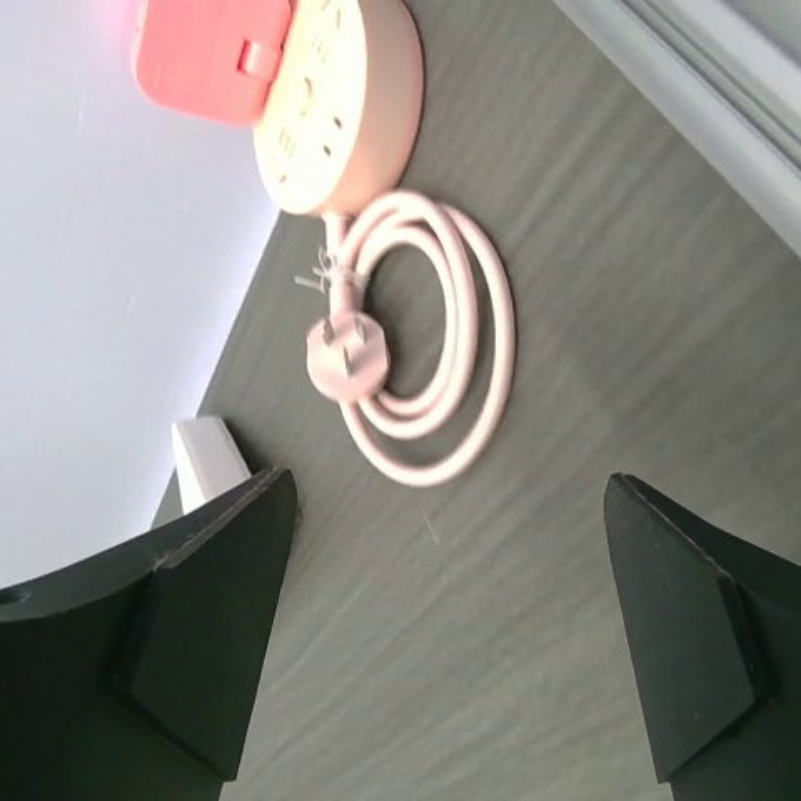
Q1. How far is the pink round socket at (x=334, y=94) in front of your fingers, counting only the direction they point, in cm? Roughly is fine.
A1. About 18 cm

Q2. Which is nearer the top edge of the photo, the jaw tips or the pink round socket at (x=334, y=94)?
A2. The pink round socket at (x=334, y=94)

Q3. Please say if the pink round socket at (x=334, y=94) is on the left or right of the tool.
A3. Left

